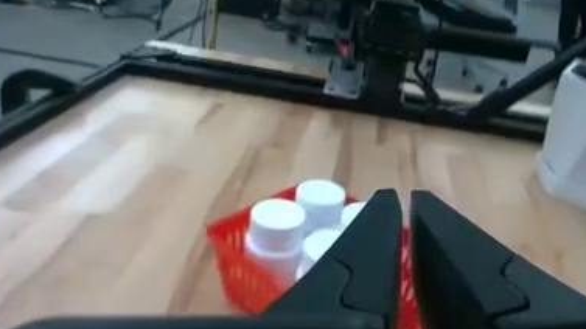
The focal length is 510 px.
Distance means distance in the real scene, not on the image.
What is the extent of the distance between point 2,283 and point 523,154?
0.576 m

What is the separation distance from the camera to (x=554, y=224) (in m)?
0.495

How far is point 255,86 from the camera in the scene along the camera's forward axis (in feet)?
2.373

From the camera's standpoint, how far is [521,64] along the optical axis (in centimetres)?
107.2

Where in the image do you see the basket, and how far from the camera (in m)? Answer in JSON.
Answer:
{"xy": [237, 280], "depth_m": 0.335}

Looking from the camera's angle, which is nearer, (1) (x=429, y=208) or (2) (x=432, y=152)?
(1) (x=429, y=208)

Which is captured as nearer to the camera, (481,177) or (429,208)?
(429,208)

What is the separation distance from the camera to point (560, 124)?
0.531 metres

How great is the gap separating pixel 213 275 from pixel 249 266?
76mm

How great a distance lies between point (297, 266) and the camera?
323mm

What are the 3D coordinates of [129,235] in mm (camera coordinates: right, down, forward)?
(-127, 55, 426)

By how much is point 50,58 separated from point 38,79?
2.951 m

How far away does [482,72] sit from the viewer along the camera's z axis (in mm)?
1087

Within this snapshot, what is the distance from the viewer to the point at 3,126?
1.752 ft

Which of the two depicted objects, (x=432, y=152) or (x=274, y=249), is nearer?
(x=274, y=249)

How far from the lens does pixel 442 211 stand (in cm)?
9.0

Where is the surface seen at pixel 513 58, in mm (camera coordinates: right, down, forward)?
(488, -234, 1046)

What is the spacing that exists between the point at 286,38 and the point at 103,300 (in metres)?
3.514
